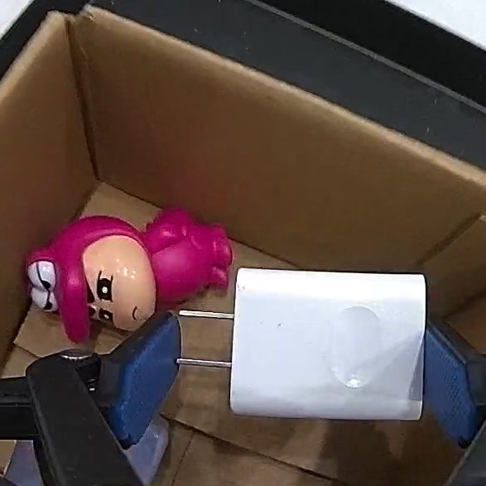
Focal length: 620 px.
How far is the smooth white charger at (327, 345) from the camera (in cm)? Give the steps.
Real size ≈ 3.3 cm
Edges: (325, 419), (330, 271)
Size in the image = sqrt((330 - 325)^2 + (419 - 271)^2) = 148 px
Depth = focal length * real size / size in the image = 620 * 3.3 / 148 = 13.8 cm
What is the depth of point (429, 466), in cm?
17.8
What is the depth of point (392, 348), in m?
0.128
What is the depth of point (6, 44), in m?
0.215
